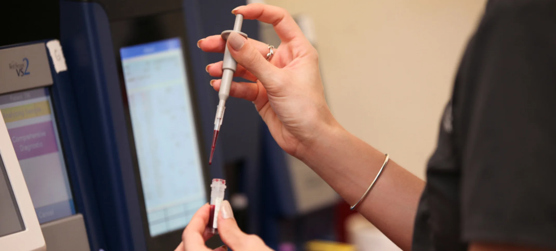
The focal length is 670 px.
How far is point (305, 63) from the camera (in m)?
0.607
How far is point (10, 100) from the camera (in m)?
0.550
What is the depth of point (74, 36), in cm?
57.2
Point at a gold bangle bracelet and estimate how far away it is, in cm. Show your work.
Position in the image: (372, 183)
Endpoints: (352, 209), (389, 155)
Apparent size = √((389 − 352)² + (209 − 155)²) = 65 px
Physical size ≈ 6.0 cm
Depth = focal length × physical size / apparent size = 670 × 6.0 / 65 = 61.8 cm
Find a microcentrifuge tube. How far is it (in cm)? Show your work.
Position in the image: (216, 203)
Endpoints: (212, 232), (219, 178)
Apparent size = √((219 − 212)² + (232 − 178)²) = 54 px
Physical size ≈ 4.5 cm
Depth = focal length × physical size / apparent size = 670 × 4.5 / 54 = 55.8 cm
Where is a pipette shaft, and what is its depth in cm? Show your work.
Position in the image: (225, 82)
Endpoints: (209, 163), (238, 14)
Apparent size = √((238 − 209)² + (163 − 14)²) = 152 px
Physical size ≈ 13.0 cm
Depth = focal length × physical size / apparent size = 670 × 13.0 / 152 = 57.3 cm
